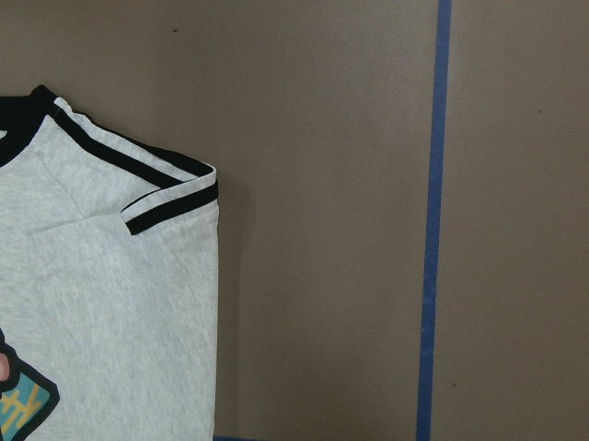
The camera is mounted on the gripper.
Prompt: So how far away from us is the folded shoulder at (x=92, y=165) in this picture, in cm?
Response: Depth: 33.7 cm.

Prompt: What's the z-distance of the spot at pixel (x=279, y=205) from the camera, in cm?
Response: Its depth is about 33.1 cm.

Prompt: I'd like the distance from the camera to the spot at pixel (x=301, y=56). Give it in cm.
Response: Estimated at 34.0 cm.

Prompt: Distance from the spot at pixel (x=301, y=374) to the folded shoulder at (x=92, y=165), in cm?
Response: About 23.0 cm apart.

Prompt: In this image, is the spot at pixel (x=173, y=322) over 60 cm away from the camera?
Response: no

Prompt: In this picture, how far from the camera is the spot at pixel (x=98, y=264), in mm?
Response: 329 mm, roughly.

